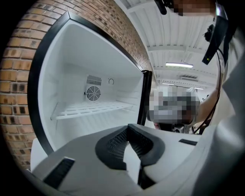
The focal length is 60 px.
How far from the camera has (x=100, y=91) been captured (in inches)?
13.26

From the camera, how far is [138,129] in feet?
0.263

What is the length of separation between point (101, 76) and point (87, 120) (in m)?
0.270

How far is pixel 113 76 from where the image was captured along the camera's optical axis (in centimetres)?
37.4

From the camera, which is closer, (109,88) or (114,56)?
(114,56)

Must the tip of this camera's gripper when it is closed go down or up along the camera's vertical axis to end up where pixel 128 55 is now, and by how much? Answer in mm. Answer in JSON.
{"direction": "up", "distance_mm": 200}

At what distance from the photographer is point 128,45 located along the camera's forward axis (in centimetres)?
68.8

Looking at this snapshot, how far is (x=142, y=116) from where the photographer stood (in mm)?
336

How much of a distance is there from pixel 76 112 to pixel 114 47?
0.214 m

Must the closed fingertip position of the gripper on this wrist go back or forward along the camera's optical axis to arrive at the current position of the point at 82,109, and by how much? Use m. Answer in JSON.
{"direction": "forward", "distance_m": 0.055}

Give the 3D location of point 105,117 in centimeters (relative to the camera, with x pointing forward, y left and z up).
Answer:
(39.6, 15.4, -15.6)

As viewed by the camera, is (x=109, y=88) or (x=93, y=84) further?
(x=109, y=88)

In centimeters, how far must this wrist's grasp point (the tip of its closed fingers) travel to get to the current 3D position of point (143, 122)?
27.4

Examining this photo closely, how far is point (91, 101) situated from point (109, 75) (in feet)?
0.633

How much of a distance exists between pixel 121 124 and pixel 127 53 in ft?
1.368

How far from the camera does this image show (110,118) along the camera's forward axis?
1.427 ft

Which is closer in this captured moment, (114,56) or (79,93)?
(114,56)

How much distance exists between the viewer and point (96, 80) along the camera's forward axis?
30.3 centimetres

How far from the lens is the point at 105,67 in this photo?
240 millimetres

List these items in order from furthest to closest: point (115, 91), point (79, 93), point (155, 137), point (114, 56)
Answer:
point (115, 91) > point (79, 93) > point (114, 56) > point (155, 137)

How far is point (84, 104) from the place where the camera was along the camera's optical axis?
23.6cm

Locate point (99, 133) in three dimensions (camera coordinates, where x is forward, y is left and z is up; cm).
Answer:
(6.9, 3.8, -5.3)

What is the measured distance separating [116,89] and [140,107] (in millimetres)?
219

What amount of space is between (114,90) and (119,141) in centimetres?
37.8

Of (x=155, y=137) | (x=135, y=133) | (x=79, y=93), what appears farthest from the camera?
(x=79, y=93)

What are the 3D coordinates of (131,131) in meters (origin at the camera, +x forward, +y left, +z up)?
(0.087, -0.009, -0.059)

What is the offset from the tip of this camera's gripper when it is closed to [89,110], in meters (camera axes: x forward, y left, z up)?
(0.059, 0.132, 0.005)
